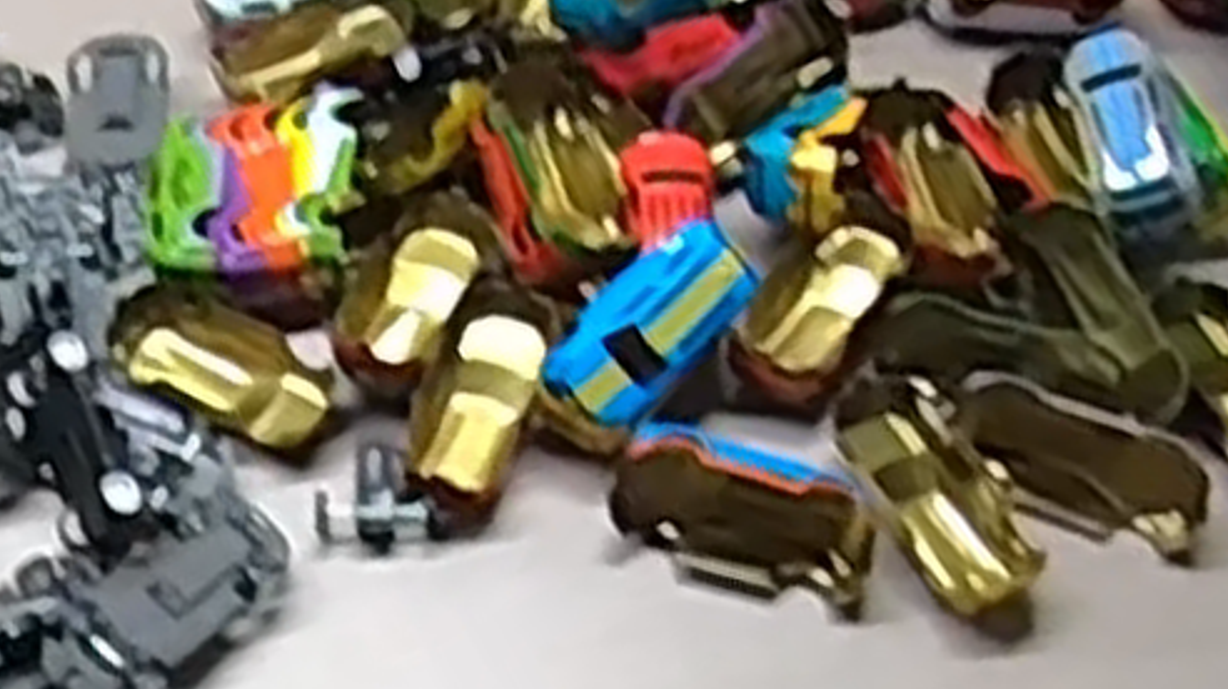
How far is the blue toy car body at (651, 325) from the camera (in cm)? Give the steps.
Edge pixels: (730, 239), (573, 406)
Real size ≈ 6.1 cm
Apparent size = √((730 − 573)² + (406 − 239)²) = 229 px
Focal length ≈ 1880 px
Distance from the camera = focal length × real size ÷ apparent size = 1880 × 6.1 ÷ 229 = 50.1 cm
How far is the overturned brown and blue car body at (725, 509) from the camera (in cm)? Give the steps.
Edge pixels: (612, 482), (872, 556)
Real size ≈ 6.9 cm
Apparent size = √((872 − 612)² + (556 − 482)²) = 270 px
Distance from the camera = focal length × real size ÷ apparent size = 1880 × 6.9 ÷ 270 = 48.0 cm
